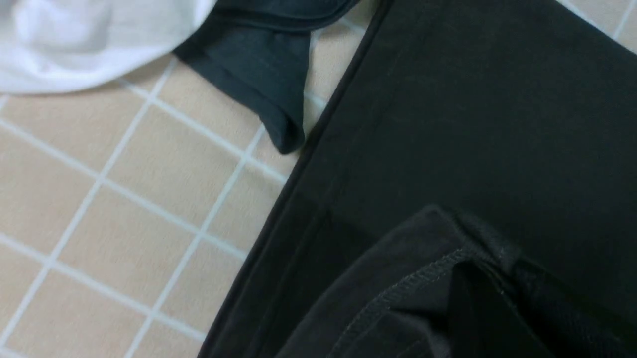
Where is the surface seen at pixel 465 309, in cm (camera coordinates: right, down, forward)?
(3.3, 2.8, 10.3)

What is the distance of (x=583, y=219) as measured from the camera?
0.247m

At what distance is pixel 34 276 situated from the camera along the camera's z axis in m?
0.188

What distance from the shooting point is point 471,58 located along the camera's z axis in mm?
229

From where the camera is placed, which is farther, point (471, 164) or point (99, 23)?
point (471, 164)

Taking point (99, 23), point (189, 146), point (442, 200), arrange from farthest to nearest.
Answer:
point (442, 200) > point (189, 146) > point (99, 23)

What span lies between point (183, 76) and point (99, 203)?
2.58 inches

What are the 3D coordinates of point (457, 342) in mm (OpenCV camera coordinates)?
(33, 38, 109)

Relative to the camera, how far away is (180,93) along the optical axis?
199 millimetres

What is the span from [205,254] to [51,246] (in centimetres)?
6.3

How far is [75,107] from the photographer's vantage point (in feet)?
0.622

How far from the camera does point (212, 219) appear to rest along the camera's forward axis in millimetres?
204

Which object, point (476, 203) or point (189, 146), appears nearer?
point (189, 146)

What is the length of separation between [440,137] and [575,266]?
0.347 feet

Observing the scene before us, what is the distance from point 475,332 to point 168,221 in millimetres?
147

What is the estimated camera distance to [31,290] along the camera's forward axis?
0.616 feet

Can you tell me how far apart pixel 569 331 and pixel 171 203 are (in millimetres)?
161

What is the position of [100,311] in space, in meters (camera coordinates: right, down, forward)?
(-0.095, 0.054, 0.194)

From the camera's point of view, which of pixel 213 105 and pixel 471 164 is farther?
pixel 471 164

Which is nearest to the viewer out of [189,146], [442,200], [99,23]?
[99,23]

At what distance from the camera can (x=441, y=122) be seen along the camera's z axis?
227 millimetres

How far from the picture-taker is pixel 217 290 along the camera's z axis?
0.205 metres
